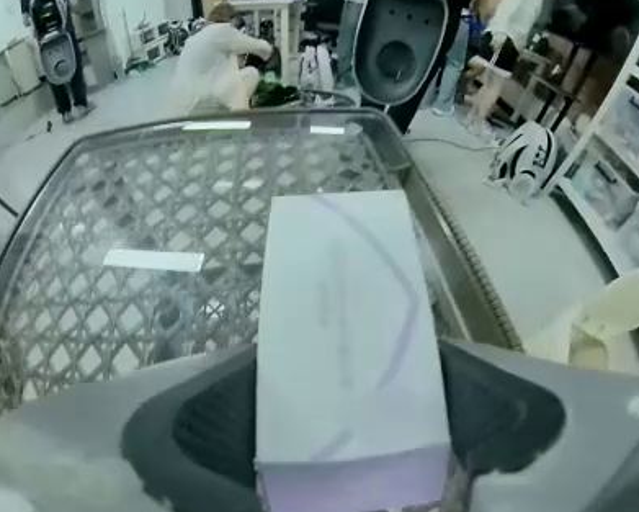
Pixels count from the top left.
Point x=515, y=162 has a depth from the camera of 119.3 centimetres.
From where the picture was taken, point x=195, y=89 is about 124.5 centimetres away.
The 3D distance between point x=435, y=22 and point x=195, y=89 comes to 138.0 centimetres.
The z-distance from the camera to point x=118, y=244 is 25.2 centimetres.
